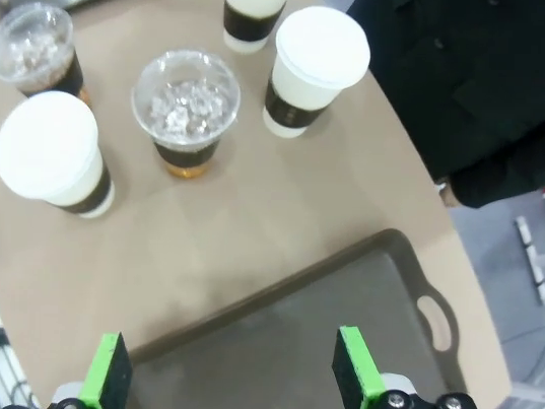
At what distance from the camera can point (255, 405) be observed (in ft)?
1.232

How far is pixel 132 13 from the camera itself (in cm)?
46.7

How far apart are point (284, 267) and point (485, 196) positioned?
15.92 inches

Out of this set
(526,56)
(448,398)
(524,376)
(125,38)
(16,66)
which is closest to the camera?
(448,398)

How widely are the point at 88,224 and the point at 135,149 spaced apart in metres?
0.105

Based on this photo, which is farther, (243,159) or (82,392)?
(243,159)

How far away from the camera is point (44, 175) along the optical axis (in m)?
0.231

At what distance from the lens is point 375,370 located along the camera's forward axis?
0.359 ft

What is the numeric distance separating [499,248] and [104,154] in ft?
6.233

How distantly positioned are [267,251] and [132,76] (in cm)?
28.7

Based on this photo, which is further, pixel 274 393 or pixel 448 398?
pixel 274 393

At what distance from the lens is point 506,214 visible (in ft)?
5.681

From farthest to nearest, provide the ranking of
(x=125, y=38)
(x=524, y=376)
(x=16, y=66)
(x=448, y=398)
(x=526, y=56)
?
(x=524, y=376) → (x=125, y=38) → (x=526, y=56) → (x=16, y=66) → (x=448, y=398)

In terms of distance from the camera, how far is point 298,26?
0.312 m

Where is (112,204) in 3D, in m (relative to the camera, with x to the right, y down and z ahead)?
(-0.186, -0.002, 0.400)

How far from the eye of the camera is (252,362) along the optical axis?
38.7 cm

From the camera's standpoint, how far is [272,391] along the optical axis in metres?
0.383

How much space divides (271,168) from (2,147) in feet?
0.992

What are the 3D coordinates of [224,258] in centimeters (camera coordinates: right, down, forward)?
(-5.4, 6.1, 41.2)

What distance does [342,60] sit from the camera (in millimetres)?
311

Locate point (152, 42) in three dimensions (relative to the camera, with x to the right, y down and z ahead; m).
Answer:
(-0.166, -0.228, 0.461)

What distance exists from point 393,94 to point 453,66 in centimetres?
13.9
